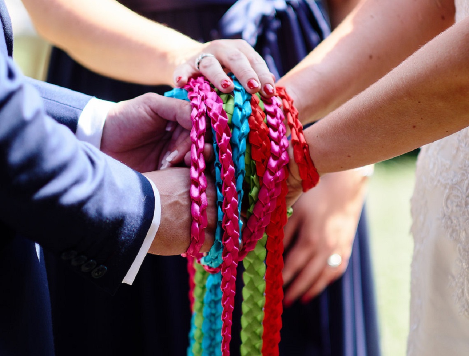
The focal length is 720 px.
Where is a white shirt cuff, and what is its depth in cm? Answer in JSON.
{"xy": [147, 240], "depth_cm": 64.6}
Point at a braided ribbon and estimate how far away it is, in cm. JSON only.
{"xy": [198, 170], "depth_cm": 70.0}
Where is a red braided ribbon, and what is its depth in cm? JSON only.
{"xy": [298, 143], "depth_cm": 73.2}
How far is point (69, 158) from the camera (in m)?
0.581
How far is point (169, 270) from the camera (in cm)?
94.4
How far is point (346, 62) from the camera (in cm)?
83.6
